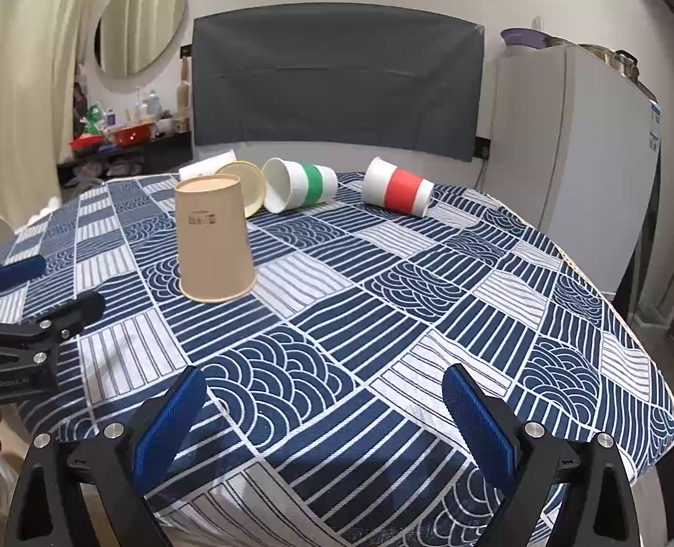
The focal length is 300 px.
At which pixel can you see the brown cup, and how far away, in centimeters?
(213, 239), 19.6 centimeters

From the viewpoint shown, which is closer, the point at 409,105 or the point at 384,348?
the point at 384,348

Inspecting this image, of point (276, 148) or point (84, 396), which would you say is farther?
point (276, 148)

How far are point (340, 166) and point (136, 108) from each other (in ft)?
3.262

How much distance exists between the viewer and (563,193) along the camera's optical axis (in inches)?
23.28

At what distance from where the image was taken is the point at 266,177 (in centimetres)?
38.2

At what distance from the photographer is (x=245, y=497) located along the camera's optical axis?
9.7 centimetres

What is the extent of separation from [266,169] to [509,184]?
2.899 feet

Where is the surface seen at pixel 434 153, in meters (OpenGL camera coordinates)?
(0.389, 0.475, -1.060)

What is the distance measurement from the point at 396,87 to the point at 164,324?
1.111 metres

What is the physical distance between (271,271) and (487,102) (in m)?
1.170

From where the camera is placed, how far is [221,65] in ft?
3.001

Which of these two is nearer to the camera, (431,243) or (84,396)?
(84,396)

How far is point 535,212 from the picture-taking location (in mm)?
721

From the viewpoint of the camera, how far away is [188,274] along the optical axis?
20.6 cm

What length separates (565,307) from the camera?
9.55 inches

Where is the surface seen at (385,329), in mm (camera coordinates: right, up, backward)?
(35, -39, -205)

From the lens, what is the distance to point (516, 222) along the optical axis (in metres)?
0.427
